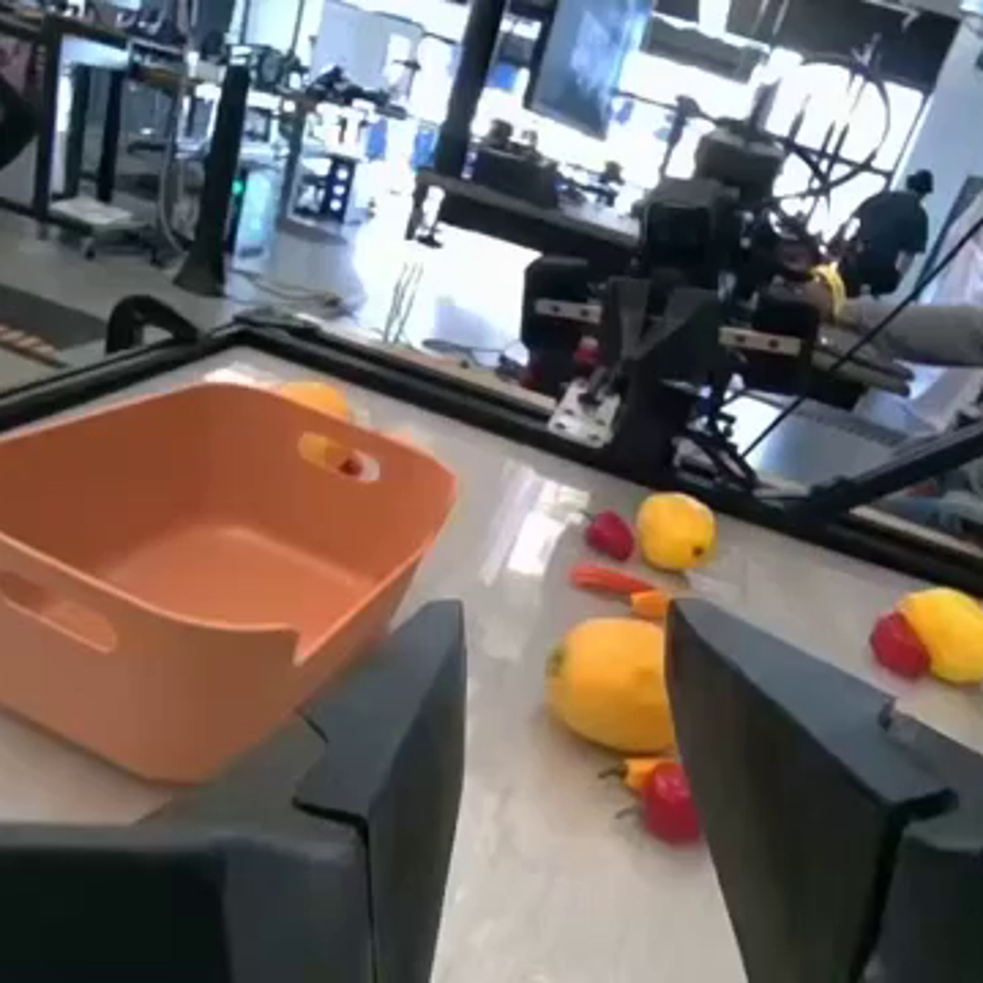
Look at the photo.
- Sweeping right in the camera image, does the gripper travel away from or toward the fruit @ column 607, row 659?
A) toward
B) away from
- A)
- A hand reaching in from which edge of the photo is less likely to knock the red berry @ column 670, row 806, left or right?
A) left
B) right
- A)
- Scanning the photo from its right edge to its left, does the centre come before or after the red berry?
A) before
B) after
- B)
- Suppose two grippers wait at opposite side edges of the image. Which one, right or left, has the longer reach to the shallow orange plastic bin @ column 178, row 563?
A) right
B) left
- A)
